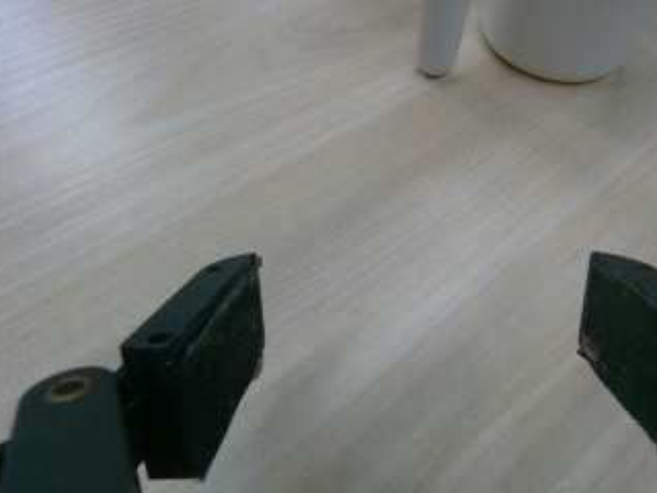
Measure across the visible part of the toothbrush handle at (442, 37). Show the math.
True size ≈ 1.7 cm
Opposite edges: (419, 36), (460, 39)
Size in the image = √((460 - 419)² + (39 - 36)²) = 41 px
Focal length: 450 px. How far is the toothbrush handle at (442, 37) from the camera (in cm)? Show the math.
Depth = focal length · true size / size in the image = 450 · 1.7 / 41 = 18.7 cm
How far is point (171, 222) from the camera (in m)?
0.15
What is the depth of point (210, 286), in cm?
7.9
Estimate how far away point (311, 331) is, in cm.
13.0
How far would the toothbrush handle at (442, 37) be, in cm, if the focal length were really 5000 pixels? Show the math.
Depth = focal length · true size / size in the image = 5000 · 1.7 / 41 = 207.3 cm
